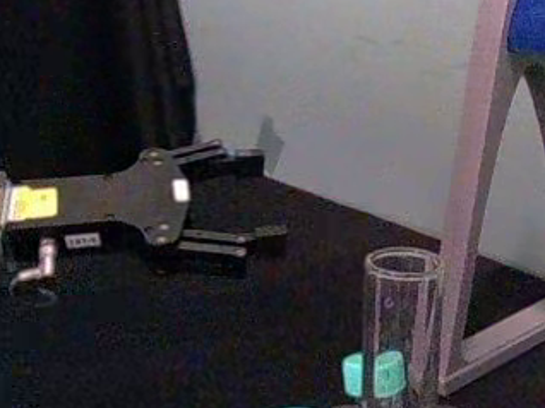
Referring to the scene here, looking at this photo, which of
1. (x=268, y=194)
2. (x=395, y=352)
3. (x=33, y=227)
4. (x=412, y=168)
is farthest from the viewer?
(x=268, y=194)

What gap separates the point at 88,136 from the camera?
40.37 inches

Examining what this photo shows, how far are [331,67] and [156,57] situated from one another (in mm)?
365

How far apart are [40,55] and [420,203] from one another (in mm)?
590

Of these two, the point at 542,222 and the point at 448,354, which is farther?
the point at 542,222

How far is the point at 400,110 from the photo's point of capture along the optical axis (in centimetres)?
65.3

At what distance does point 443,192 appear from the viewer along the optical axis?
62.9cm

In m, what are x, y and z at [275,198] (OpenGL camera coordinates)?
(0.005, 0.007, -0.823)

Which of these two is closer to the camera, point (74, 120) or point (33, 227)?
point (33, 227)

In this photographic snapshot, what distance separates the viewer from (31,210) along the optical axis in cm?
38.9

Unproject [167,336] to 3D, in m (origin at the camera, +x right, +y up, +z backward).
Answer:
(-0.077, -0.100, -0.520)

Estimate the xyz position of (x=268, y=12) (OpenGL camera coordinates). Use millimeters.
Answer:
(-3, 227, -811)

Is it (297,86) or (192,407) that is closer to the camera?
(192,407)

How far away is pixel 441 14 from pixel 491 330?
281 mm

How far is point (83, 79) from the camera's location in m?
1.01

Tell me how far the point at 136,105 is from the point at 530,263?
651 mm

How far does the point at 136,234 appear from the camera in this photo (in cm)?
38.3

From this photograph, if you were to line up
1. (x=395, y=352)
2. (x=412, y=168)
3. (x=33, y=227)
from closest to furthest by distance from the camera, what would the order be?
(x=395, y=352) → (x=33, y=227) → (x=412, y=168)

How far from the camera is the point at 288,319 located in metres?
0.52

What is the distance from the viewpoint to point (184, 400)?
1.433ft

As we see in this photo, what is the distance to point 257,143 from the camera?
91.9cm

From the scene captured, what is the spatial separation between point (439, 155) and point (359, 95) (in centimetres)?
12.5

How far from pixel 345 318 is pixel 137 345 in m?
0.15
